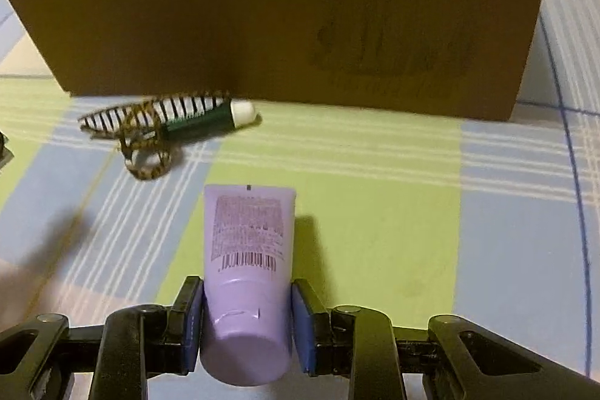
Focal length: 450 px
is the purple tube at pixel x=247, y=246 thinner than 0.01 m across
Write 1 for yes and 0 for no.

0

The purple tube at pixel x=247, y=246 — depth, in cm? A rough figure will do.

14

